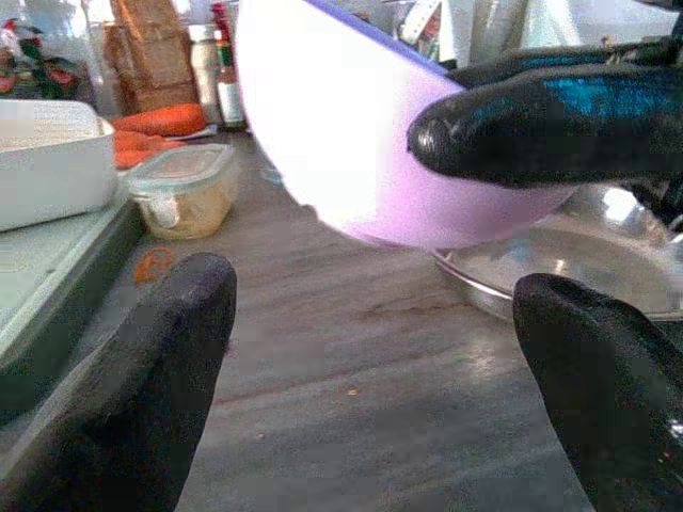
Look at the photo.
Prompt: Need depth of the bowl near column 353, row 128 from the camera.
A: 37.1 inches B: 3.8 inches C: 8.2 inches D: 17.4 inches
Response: B

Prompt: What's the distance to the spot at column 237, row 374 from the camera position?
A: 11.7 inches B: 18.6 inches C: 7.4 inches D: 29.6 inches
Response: C

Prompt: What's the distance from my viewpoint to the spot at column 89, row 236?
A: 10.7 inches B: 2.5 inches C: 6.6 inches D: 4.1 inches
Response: A

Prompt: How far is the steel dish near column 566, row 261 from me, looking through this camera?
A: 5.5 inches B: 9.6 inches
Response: B

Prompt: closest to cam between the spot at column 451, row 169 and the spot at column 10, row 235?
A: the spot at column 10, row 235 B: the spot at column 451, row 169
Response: B

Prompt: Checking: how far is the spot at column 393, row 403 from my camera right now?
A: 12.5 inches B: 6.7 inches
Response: B

